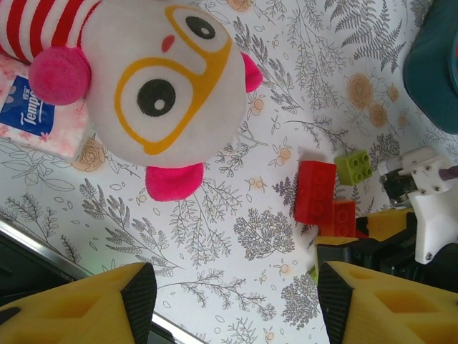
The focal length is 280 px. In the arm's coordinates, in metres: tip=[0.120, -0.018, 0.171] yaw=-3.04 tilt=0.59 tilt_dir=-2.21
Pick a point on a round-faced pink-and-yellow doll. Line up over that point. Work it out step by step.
Round-faced pink-and-yellow doll: at (158, 86)
Spot straight below the gripper: (158, 208)
Gap right in the picture: about -0.011 m
Gap up in the picture: about 0.082 m
Picture right, in the arm's axes = (cos(yaw), sin(yaw)) = (cos(-3.04), sin(-3.04)) = (-0.995, -0.101)
Picture up, in the arm's axes = (-sin(yaw), cos(yaw)) = (0.101, -0.995)
Move = gap right * picture right + gap up * picture up = -0.011 * (-0.995, -0.101) + 0.082 * (0.101, -0.995) = (0.019, -0.080) m
New position = tip + move = (0.120, -0.018) + (0.019, -0.080) = (0.139, -0.098) m
Distance to move = sqrt(0.019^2 + (-0.080)^2) = 0.082 m
Already lined up (within 0.02 m)? 0.082 >= 0.02, so no
